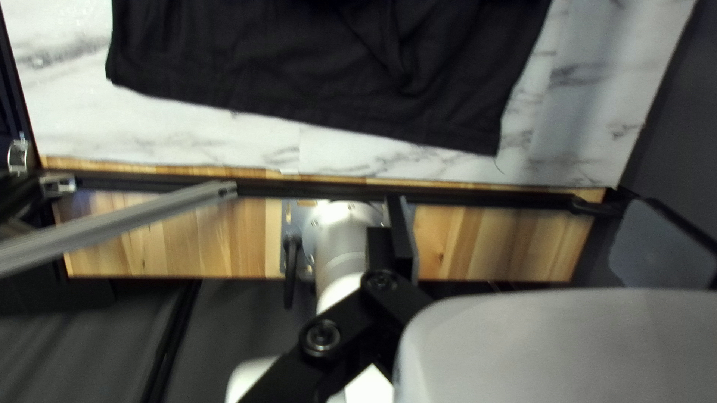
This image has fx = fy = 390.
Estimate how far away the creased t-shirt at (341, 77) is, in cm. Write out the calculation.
Real span ≈ 47.7 cm
Opposite edges: (107, 77), (518, 77)
Apparent span = 518 − 107 = 411 px
Depth = focal length × real span ÷ apparent span = 390 × 47.7 ÷ 411 = 45.3 cm
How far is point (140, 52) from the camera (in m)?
0.428
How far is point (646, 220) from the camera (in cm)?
13.4
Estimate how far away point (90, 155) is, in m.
0.475
